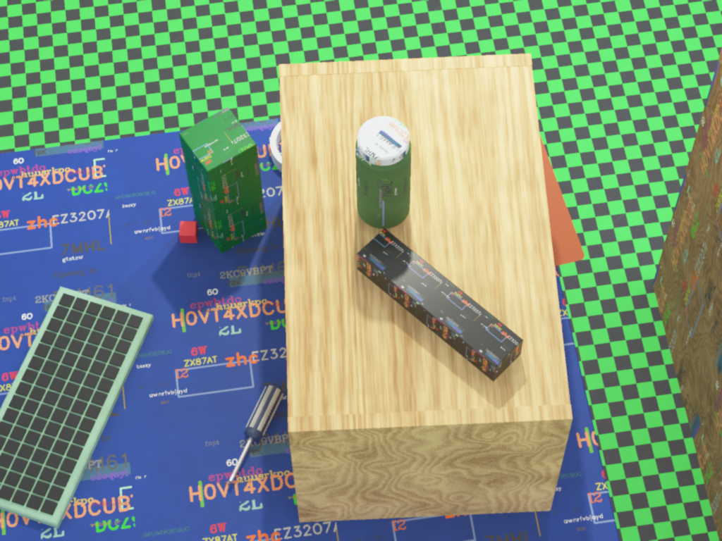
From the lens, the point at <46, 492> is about 6.7 ft away.
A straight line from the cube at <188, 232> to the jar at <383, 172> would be 1.6 ft long.
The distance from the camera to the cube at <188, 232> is 7.2 ft.
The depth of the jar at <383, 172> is 5.9 ft.
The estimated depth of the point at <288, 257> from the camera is 6.2 ft.
